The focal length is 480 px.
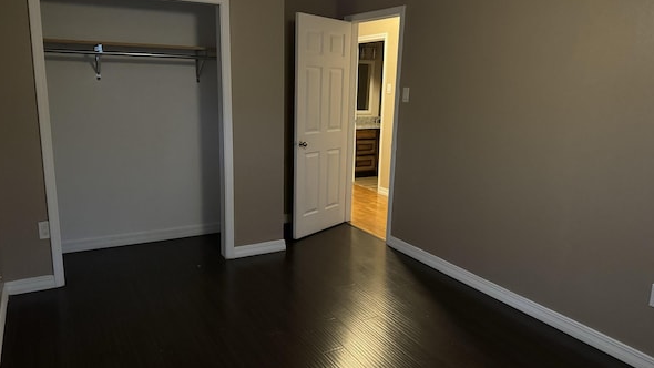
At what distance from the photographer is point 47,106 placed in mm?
3101

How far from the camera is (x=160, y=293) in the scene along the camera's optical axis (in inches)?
129

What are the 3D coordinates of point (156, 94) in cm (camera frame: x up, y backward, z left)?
(77, -412, 147)

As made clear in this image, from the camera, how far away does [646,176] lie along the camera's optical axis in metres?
2.46

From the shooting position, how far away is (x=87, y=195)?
4001 millimetres

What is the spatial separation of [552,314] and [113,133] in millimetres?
3580

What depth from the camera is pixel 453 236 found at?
3692mm

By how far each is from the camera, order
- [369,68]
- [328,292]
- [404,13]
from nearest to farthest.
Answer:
[328,292] → [404,13] → [369,68]

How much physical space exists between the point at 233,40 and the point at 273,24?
14.0 inches

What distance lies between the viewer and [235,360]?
252cm

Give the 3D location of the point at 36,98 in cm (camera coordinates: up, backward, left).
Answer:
(55, -304, 186)

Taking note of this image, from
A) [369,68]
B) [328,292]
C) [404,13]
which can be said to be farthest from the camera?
[369,68]

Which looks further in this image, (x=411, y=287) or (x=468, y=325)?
(x=411, y=287)

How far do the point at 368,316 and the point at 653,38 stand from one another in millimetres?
2169

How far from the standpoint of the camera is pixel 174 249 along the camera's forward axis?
162 inches

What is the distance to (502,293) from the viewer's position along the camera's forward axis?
331 centimetres

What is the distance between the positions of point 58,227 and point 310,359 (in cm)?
201

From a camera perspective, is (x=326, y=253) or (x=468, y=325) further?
(x=326, y=253)

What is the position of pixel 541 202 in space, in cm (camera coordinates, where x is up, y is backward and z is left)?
(-11, -300, -134)

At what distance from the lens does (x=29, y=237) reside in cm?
319

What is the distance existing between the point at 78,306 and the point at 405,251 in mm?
2565

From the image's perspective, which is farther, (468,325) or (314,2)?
(314,2)

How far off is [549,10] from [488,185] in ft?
3.85
